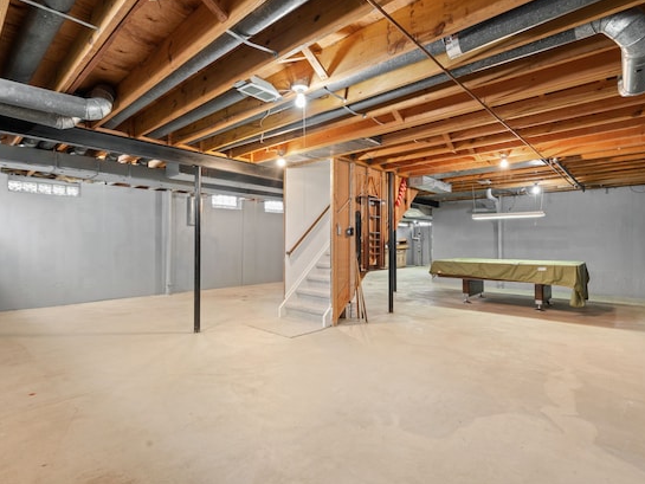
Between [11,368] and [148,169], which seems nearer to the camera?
[11,368]

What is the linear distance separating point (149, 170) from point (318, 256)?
3.12 meters

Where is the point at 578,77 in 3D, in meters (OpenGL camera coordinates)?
(1.91, 1.23, -2.63)

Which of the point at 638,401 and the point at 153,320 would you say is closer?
the point at 638,401

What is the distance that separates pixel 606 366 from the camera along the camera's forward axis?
3.37 m

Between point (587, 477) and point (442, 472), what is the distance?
2.35 feet

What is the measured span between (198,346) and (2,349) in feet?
6.80

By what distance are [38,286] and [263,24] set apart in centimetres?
672

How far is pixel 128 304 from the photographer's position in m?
6.61

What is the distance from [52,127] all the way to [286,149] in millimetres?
2674

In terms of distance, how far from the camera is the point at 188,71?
8.05 ft

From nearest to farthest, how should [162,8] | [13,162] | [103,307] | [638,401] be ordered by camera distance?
[162,8]
[638,401]
[13,162]
[103,307]

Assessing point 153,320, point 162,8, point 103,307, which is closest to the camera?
point 162,8

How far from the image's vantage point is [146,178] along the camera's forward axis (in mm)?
5722

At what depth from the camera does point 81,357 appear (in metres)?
3.55

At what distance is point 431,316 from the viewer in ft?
18.3

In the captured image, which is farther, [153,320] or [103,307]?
[103,307]

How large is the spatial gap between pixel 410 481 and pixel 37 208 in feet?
24.0

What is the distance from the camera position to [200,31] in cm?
209

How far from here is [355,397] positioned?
267cm

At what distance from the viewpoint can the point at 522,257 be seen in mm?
9311

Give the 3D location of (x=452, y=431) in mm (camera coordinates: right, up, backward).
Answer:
(809, -1176, -2210)

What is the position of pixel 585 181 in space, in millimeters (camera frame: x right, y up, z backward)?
(5532, 1273, -7443)
